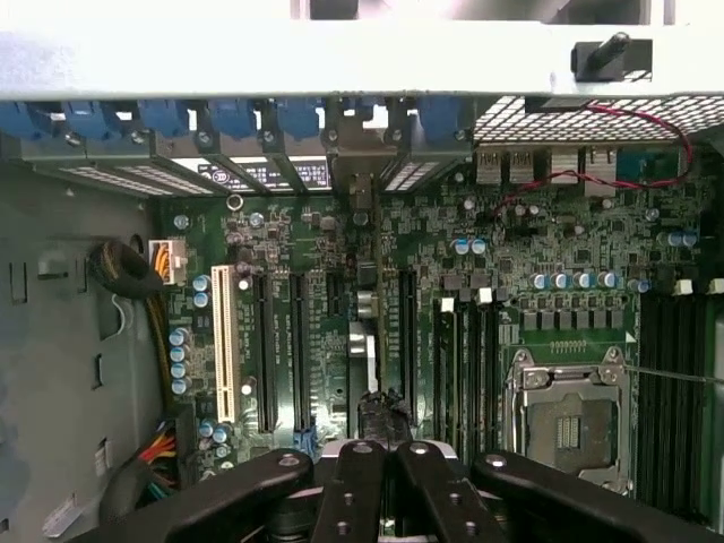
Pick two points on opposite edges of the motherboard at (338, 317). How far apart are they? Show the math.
Real size ~ 27.5 cm
Edge pixels: (169, 312), (641, 326)
Apparent size = sqrt((641 - 169)**2 + (326 - 312)**2) = 472 px
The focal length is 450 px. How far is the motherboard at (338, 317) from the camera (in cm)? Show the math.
Depth = focal length * real size / apparent size = 450 * 27.5 / 472 = 26.2 cm
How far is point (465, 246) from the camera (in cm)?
24.8
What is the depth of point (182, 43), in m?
0.10
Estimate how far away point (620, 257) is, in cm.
25.9
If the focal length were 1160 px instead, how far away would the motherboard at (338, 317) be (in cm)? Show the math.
Depth = focal length * real size / apparent size = 1160 * 27.5 / 472 = 67.6 cm
